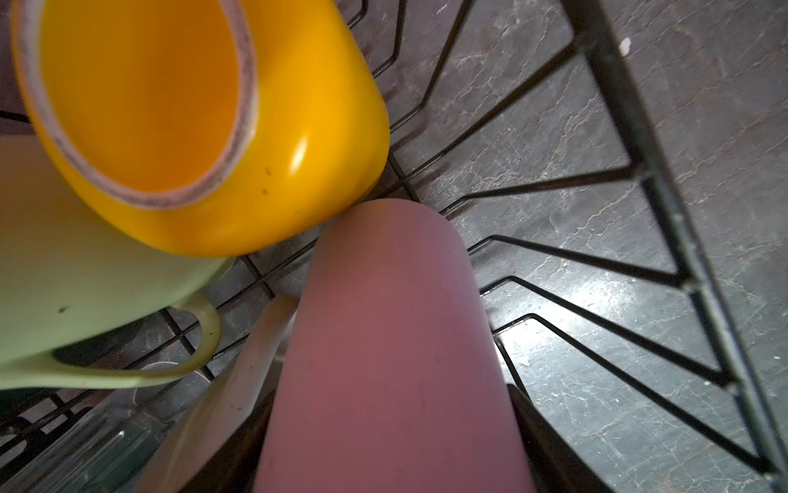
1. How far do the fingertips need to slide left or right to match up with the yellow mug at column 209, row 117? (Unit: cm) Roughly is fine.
Roughly 4 centimeters left.
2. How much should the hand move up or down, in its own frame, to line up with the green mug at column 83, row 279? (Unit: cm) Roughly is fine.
Go 4 centimeters up.
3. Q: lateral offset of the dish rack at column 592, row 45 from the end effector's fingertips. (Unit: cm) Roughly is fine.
4 centimeters right or so.
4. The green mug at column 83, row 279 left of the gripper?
yes
